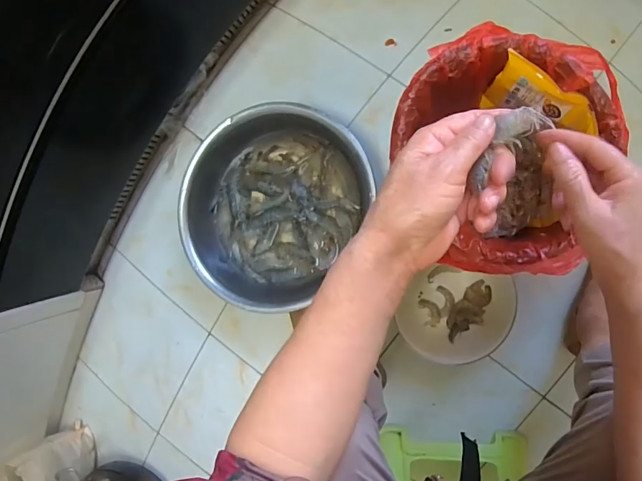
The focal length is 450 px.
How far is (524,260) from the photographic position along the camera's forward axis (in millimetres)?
446

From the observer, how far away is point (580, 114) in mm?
433

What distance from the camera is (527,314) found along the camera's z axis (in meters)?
0.728

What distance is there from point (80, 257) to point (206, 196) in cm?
30.7

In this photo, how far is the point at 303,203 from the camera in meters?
0.792

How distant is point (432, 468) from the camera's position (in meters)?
0.672

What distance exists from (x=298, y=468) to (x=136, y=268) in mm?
730

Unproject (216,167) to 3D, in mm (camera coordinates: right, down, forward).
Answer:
(-195, -135, 797)

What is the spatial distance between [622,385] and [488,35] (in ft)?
1.348

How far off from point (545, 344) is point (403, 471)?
1.145ft

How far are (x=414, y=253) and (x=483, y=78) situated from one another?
338 millimetres

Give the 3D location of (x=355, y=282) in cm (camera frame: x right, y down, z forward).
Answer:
(2.2, 2.8, 28.9)

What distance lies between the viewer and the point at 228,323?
2.856 feet

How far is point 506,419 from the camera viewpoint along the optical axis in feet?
2.397

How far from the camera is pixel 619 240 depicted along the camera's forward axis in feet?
0.803

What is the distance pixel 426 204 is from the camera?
0.269 m

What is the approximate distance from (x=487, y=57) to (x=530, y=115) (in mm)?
245

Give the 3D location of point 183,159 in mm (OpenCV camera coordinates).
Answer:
(-287, -169, 874)
